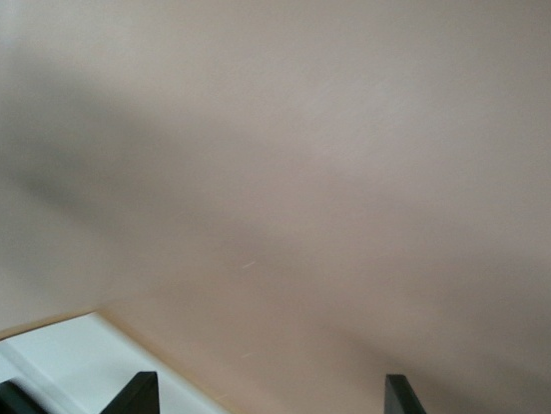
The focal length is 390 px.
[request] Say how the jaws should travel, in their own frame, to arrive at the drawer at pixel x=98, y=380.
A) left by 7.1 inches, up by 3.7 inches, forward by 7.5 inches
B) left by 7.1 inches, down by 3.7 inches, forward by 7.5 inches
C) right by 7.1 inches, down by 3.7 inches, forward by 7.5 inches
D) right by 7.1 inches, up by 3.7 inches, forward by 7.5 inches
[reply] B)
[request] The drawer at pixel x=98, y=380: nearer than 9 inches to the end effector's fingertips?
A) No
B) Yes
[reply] A)
